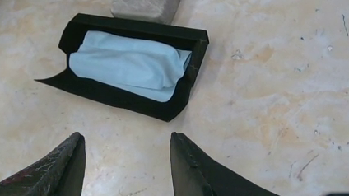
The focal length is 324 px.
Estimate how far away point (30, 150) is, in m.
0.361
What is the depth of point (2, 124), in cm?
39.0
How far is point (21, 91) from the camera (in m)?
0.402
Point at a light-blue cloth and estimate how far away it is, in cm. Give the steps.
Location: (130, 63)
Edges: (121, 88), (135, 39)
Apparent span = √((135 - 121)² + (88 - 39)²) = 51 px
True span ≈ 5.9 cm
Depth = focal length · true span / apparent span = 324 · 5.9 / 51 = 37.5 cm
